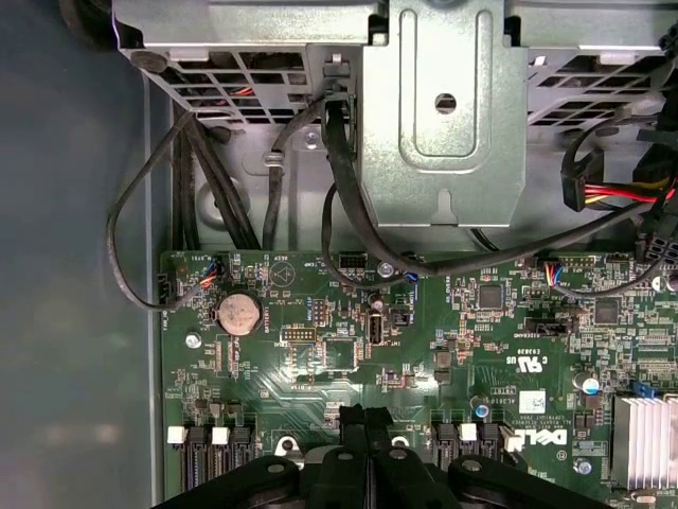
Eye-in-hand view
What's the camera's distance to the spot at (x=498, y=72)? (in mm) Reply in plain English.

Approximately 121 mm.

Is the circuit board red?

No, it is green

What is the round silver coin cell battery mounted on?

It is mounted on the green circuit board.

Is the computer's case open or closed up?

Open, with the insides exposed

